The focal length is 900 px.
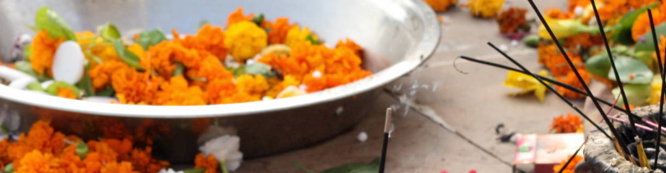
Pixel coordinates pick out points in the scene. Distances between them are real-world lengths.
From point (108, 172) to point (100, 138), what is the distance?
0.14 meters

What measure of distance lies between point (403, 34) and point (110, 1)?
0.93 meters

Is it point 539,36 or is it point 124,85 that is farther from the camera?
point 539,36

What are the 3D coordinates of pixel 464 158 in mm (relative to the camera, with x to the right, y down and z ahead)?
(290, 158, 1976)

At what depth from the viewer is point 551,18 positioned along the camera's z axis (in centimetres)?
254

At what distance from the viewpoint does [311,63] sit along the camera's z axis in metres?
2.09

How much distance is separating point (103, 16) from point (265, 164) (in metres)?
1.01

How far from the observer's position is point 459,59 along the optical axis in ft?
8.69

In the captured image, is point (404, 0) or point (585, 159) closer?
point (585, 159)

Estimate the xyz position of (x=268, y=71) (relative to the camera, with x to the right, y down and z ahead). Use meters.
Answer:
(-0.15, -0.04, 2.16)

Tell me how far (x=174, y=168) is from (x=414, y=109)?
2.09 ft

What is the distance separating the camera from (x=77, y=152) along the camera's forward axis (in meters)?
1.85

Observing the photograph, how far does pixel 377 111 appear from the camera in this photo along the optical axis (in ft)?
7.33

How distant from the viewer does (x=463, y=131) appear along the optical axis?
2116 mm

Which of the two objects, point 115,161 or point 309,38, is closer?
point 115,161

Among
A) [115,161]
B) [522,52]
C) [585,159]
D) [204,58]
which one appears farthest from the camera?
[522,52]

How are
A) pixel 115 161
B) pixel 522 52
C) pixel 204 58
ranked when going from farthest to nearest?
pixel 522 52 → pixel 204 58 → pixel 115 161

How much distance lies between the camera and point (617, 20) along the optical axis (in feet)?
7.93

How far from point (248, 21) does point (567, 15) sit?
93 centimetres

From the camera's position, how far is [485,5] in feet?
9.39

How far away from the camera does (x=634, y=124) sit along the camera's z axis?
1060 millimetres

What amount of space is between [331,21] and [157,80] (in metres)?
0.74

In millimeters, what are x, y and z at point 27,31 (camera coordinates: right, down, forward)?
(-845, -154, 2563)
